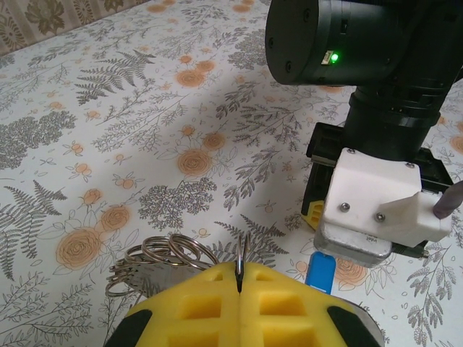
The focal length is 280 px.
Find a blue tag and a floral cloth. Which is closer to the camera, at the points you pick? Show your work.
Blue tag: pixel (322, 265), depth: about 25.9 cm
Floral cloth: pixel (148, 123), depth: about 37.3 cm
Comparison: 25.9 < 37.3
Closer to the camera: blue tag
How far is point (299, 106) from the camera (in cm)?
40.8
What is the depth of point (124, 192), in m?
0.303
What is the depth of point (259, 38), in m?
0.530
